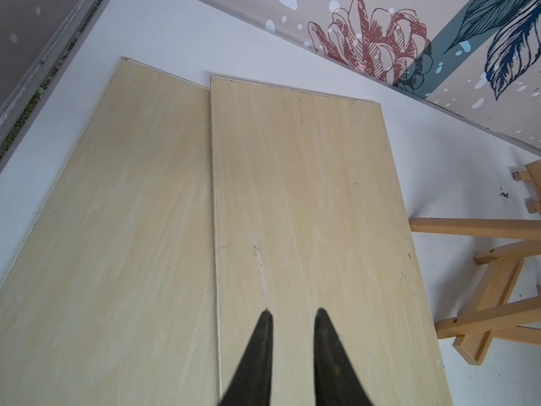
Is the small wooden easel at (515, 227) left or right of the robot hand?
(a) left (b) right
(b)
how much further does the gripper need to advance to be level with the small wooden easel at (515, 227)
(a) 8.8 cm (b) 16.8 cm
(b)
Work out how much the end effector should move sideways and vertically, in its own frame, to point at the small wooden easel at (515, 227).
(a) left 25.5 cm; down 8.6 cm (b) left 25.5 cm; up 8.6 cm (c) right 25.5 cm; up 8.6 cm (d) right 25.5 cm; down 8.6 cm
(d)
